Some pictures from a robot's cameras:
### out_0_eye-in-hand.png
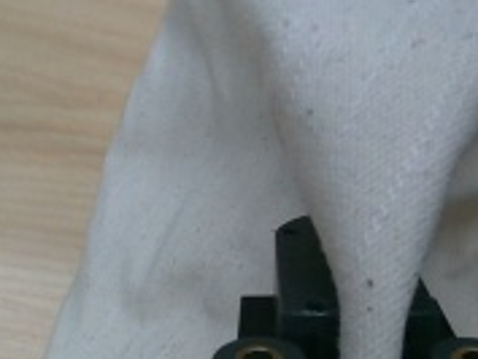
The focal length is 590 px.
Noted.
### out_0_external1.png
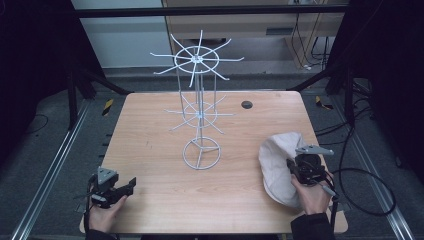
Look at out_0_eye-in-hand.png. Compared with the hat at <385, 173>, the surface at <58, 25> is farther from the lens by 7.9 inches.
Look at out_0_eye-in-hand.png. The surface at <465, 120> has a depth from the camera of 3.3 inches.
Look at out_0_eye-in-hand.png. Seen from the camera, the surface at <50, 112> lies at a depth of 10.1 inches.
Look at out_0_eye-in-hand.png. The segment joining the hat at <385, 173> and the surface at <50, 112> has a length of 8.0 inches.
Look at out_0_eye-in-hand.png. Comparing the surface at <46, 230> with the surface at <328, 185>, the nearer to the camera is the surface at <328, 185>.
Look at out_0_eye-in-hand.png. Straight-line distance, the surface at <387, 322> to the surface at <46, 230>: 6.9 inches.
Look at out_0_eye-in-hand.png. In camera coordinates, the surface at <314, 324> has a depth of 3.1 inches.
